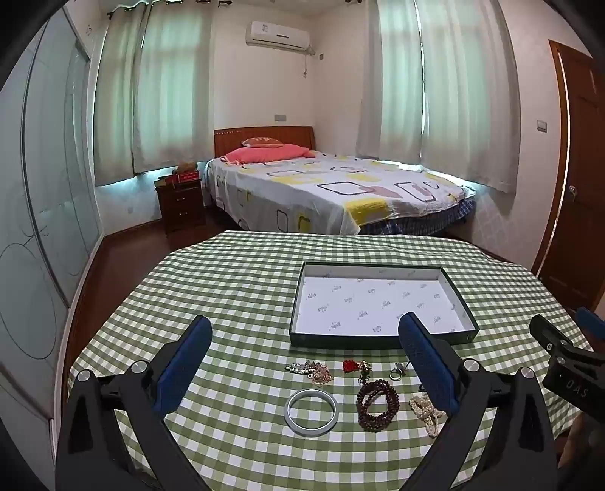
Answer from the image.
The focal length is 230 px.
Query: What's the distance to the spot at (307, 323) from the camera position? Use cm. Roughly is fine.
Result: 39
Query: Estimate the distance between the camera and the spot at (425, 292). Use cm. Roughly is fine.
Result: 46
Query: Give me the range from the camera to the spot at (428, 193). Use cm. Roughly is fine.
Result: 123
